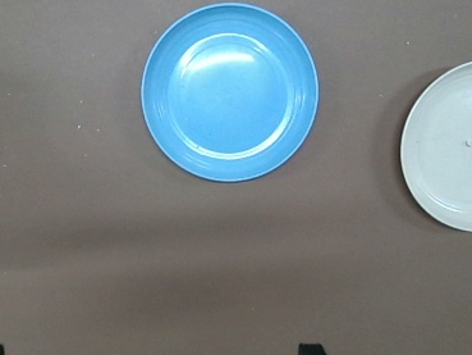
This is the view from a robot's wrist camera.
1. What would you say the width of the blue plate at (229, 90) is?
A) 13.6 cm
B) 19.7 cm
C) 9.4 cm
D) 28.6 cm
B)
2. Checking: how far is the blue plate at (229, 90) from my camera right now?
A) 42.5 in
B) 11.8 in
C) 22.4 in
C)
